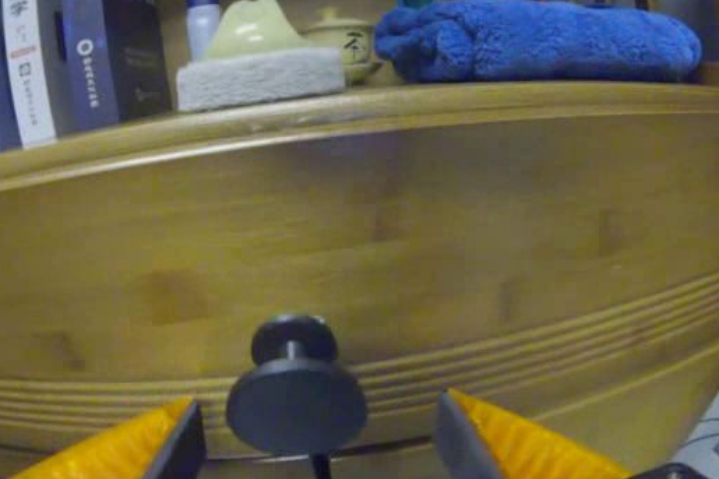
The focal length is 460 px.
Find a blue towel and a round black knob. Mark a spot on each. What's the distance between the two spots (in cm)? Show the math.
Blue towel: at (472, 38), depth ~ 18.6 cm
Round black knob: at (292, 429), depth ~ 11.4 cm
Gap across the image ~ 18.3 cm
Depth gap = 18.6 - 11.4 = 7.2 cm
Total distance = sqrt(gap across the image**2 + depth gap**2) = sqrt(18.3**2 + 7.2**2) = 19.7 cm
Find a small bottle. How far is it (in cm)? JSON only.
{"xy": [200, 0], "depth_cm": 34.2}
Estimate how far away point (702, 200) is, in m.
0.139
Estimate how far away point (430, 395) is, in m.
0.151
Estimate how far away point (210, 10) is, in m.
0.343
